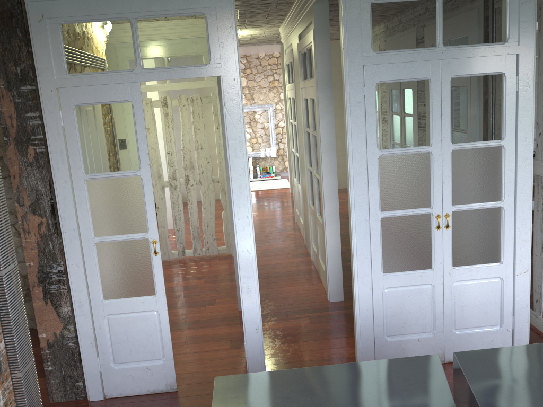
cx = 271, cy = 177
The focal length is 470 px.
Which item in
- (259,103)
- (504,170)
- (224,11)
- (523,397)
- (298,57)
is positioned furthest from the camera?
(259,103)

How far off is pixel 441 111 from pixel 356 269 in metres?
1.22

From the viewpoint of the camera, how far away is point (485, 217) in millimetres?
3294

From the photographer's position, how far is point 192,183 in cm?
599

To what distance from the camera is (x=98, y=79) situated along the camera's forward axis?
9.69 ft

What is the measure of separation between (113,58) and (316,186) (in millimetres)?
2623

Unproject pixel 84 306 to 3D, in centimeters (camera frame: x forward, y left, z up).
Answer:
(320, 127, -88)

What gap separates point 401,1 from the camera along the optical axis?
3.01 meters

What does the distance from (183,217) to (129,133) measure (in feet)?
10.3

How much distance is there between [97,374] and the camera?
10.8 ft

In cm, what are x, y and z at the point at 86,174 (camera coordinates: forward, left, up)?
(308, 121, 2)

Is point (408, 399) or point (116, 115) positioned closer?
point (408, 399)

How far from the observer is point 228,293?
16.3 feet

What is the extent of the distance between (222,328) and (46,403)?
1.48 m

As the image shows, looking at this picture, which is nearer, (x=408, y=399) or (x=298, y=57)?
(x=408, y=399)

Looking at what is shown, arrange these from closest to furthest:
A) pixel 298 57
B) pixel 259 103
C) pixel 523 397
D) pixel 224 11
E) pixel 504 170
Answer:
pixel 523 397 → pixel 224 11 → pixel 504 170 → pixel 298 57 → pixel 259 103

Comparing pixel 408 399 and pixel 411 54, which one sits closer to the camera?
pixel 408 399

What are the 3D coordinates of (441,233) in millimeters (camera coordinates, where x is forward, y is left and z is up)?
(3278, -1186, -392)

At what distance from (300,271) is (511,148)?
289 cm

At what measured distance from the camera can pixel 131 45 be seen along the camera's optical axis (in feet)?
9.70

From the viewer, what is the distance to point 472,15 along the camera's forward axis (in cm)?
305

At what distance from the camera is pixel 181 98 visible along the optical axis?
5807mm

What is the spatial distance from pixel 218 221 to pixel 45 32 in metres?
5.28
